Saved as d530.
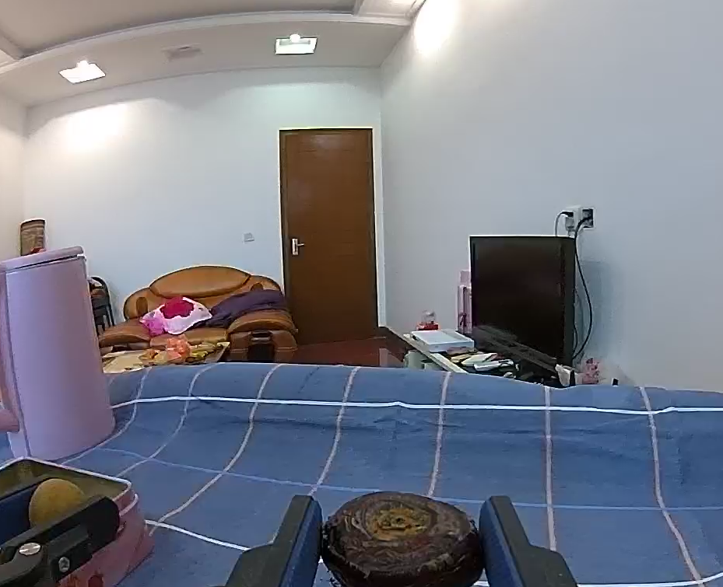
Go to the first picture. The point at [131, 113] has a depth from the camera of three hundred ninety-nine centimetres.
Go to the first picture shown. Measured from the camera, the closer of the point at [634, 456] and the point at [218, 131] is the point at [634, 456].
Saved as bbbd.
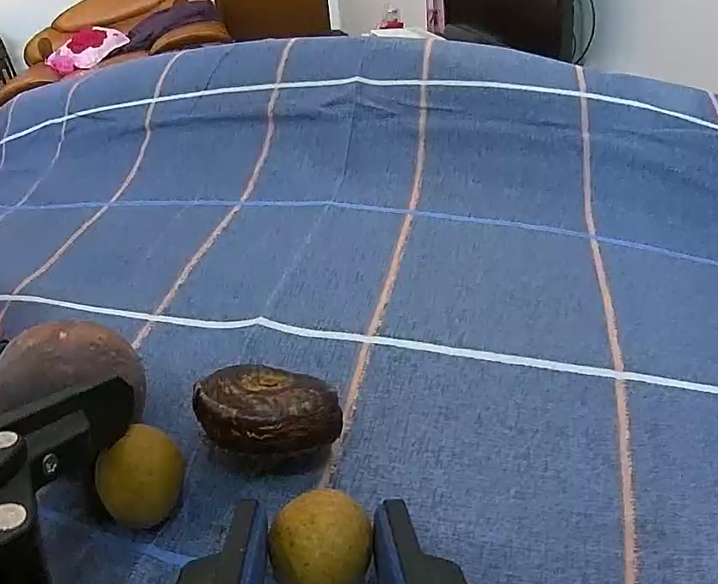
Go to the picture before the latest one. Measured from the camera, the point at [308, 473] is thirty-seven centimetres away.
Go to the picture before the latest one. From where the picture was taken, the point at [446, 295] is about three hundred two centimetres away.
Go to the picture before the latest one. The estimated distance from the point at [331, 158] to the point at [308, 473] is four hundred twenty-nine centimetres.
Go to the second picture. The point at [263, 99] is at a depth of thirty centimetres.
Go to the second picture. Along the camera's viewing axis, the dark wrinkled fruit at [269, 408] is thirteen centimetres out.
